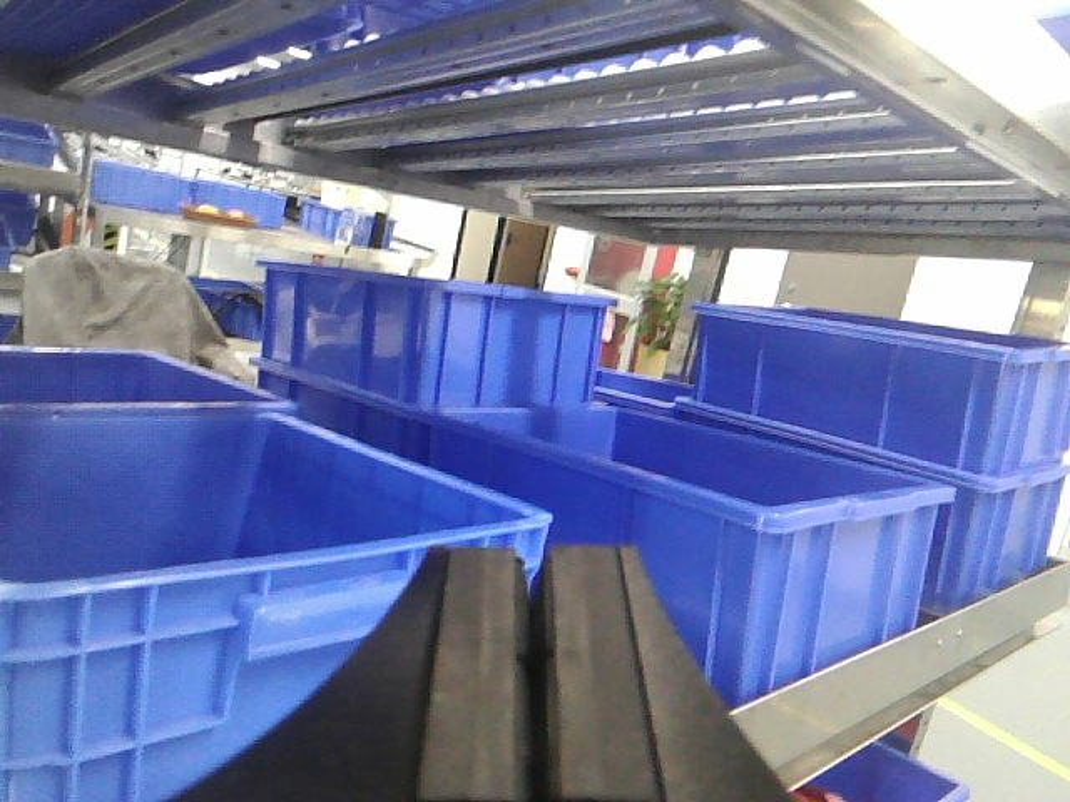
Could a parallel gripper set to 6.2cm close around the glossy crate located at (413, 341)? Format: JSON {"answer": false}
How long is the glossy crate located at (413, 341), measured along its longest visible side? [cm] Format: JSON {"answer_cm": 48.0}
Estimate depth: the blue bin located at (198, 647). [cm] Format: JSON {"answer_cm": 36.0}
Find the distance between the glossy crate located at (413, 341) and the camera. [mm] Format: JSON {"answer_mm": 967}
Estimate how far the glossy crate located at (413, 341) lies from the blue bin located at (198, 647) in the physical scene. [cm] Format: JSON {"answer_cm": 62.5}
